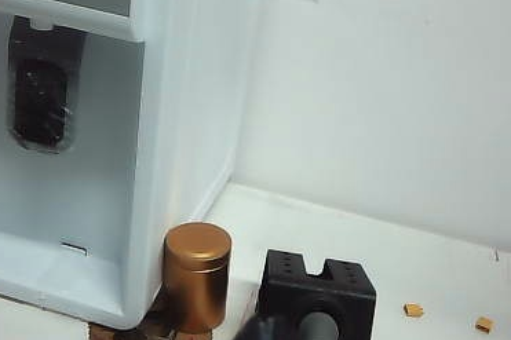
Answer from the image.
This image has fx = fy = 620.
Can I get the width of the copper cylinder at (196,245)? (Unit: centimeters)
Around 4.4 cm, I'd say.
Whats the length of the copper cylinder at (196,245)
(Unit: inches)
Around 3.0 in, longest side.
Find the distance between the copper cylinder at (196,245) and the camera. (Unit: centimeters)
I'd estimate 42.5 cm.
